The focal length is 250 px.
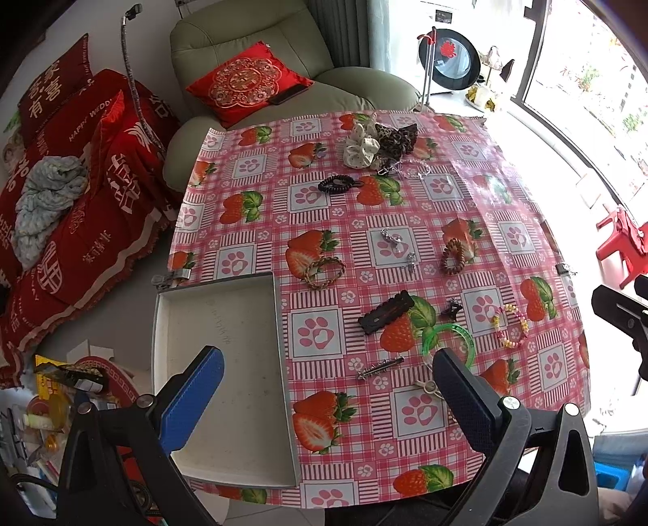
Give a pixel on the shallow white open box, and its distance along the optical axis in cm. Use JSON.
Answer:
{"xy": [227, 324], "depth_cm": 34.5}

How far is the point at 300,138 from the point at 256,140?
0.375ft

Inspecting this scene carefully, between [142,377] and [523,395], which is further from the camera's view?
[142,377]

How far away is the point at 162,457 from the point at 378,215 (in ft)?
1.367

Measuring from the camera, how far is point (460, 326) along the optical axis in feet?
1.029

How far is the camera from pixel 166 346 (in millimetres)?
337

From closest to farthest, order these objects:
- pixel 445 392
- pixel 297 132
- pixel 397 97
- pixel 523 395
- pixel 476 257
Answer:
pixel 445 392 < pixel 523 395 < pixel 476 257 < pixel 297 132 < pixel 397 97

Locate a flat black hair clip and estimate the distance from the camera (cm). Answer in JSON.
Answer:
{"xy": [387, 312], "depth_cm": 33.4}

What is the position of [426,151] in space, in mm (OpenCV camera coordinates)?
(220, -278, 471)

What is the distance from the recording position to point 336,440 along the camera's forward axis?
0.275 meters

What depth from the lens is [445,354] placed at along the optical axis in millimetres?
97

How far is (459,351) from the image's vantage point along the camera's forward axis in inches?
11.99

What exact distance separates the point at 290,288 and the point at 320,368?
0.124 meters

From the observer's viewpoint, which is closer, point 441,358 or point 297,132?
point 441,358

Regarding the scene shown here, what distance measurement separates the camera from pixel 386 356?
0.315m

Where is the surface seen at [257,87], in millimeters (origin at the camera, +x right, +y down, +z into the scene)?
(-280, -770, 773)

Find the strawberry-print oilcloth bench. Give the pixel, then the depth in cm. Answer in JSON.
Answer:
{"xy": [446, 194], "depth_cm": 41.5}

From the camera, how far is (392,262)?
36.9 cm

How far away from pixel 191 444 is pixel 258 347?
7.69 inches

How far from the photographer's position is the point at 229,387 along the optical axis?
30.7 cm

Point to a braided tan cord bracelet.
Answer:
(324, 272)
